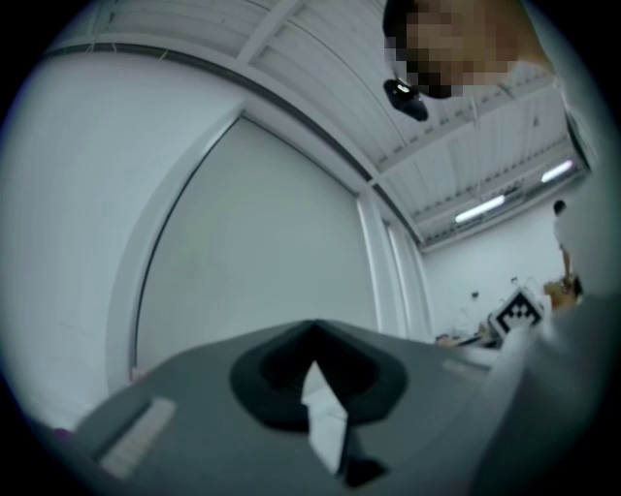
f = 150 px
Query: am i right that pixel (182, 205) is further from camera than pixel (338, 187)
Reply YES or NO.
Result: NO
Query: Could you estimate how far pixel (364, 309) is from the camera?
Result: About 101.9 centimeters from the camera.
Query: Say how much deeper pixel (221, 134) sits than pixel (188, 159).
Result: Pixel (221, 134) is farther by 24.3 centimeters.
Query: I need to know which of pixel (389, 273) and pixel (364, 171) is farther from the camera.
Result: That would be pixel (364, 171).
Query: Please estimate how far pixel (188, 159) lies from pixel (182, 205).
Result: They're about 19.0 centimeters apart.
